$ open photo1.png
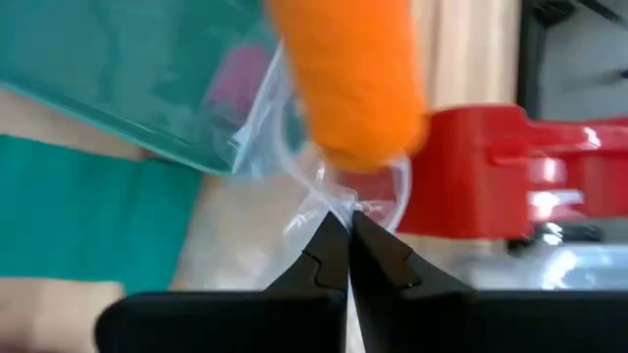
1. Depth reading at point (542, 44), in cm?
45.4 cm
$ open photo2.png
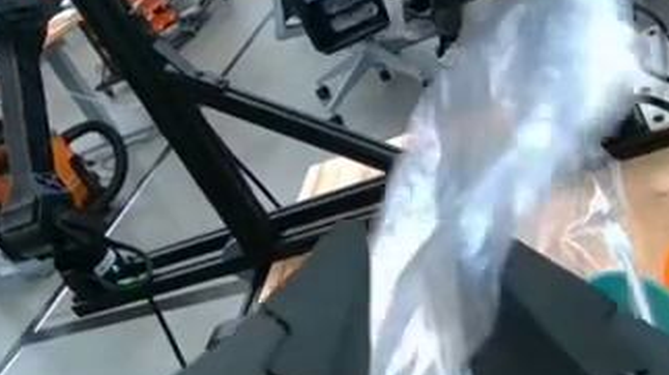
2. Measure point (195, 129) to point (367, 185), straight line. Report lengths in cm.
19.5 cm
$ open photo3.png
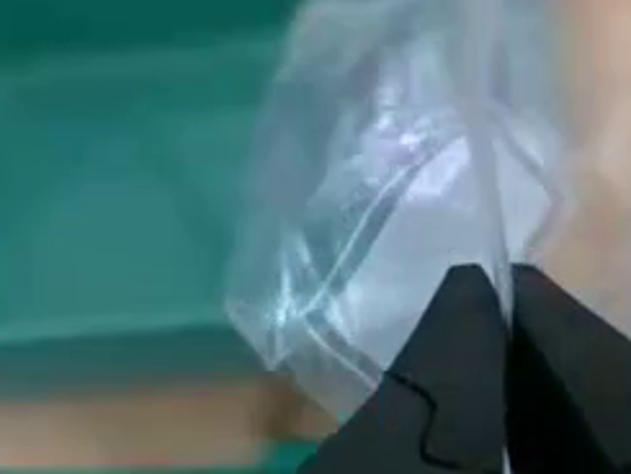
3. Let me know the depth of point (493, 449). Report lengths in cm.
6.1 cm
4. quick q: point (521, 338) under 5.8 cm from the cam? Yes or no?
no
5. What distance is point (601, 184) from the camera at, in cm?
33.1 cm
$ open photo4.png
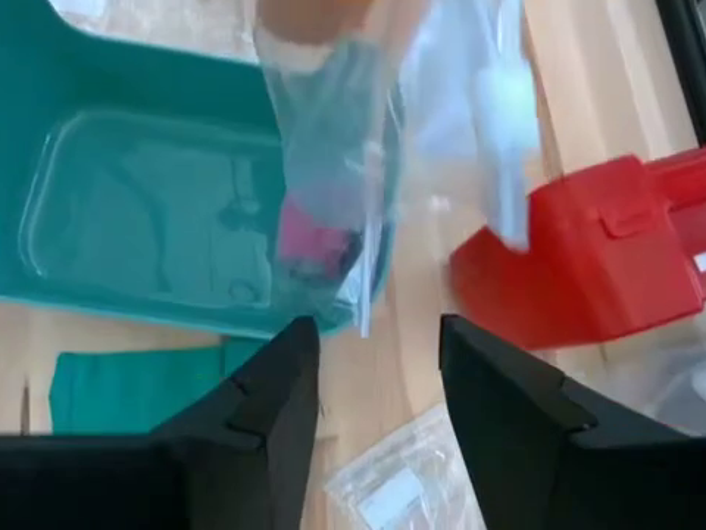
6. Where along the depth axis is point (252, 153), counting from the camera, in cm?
37.9 cm
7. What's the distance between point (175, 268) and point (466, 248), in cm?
21.2 cm
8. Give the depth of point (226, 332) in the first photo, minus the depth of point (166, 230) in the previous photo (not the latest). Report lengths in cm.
-31.2 cm
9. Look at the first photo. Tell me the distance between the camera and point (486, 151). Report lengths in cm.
18.8 cm
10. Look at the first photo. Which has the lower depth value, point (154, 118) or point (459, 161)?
point (459, 161)
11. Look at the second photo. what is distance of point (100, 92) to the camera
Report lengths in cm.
404.3 cm
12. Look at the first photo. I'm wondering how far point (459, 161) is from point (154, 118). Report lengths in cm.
23.3 cm
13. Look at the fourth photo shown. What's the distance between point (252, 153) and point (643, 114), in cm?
36.1 cm
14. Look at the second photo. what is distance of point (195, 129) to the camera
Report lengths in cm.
65.3 cm
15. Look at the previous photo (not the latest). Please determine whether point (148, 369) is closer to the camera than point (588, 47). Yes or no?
yes
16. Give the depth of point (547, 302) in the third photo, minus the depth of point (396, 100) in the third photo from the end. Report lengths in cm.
-271.4 cm
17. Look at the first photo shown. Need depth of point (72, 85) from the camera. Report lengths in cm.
24.1 cm
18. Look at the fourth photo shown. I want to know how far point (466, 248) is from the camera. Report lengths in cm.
32.9 cm
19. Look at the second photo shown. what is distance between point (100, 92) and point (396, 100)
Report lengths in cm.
209.6 cm
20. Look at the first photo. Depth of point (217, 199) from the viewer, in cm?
28.4 cm
